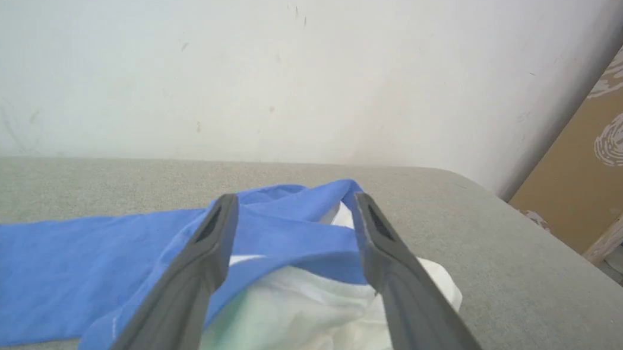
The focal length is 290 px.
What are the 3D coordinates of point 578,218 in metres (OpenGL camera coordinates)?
(0.760, -0.123, -0.837)

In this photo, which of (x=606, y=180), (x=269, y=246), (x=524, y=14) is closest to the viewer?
(x=269, y=246)

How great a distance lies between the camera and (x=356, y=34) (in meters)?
0.524

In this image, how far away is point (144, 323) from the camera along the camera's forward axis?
59 millimetres

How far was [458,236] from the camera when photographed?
1.270ft

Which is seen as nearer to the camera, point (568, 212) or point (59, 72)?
point (59, 72)

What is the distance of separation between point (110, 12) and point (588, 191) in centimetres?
117.5

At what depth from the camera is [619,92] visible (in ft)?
2.507

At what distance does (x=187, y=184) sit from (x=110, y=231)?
109mm

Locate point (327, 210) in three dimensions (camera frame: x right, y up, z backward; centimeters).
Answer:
(1.2, -2.8, -23.2)

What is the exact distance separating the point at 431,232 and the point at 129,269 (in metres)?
0.326

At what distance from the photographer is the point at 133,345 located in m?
0.055

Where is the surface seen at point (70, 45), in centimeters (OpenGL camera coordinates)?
(-33.2, 17.8, -37.6)

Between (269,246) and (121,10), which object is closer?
(269,246)

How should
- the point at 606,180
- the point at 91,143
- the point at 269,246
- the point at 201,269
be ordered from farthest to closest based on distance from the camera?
the point at 606,180
the point at 91,143
the point at 269,246
the point at 201,269

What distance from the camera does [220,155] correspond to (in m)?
0.560

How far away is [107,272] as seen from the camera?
20.5cm

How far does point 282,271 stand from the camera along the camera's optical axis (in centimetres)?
14.9

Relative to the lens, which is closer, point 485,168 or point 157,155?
point 157,155

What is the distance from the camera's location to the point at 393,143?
722mm

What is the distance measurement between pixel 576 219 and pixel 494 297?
785 mm

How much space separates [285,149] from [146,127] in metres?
0.259

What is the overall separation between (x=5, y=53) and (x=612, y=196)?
1292 mm
